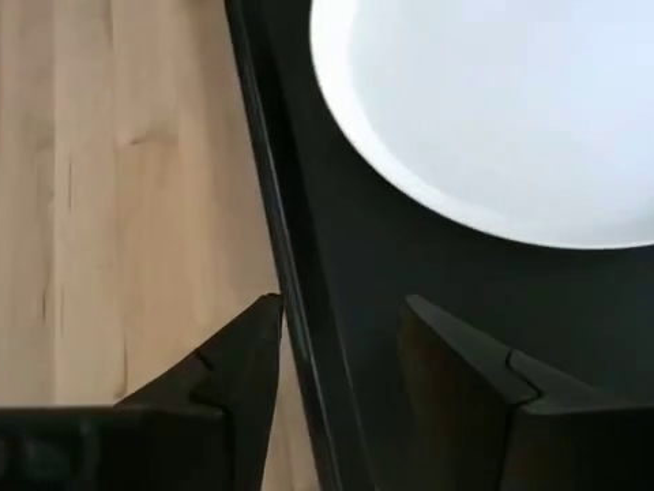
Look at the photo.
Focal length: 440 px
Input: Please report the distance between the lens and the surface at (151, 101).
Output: 0.291 m.
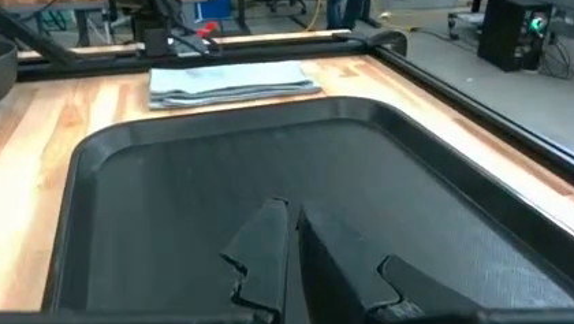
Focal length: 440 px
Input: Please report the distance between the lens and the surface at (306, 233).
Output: 0.090 m.
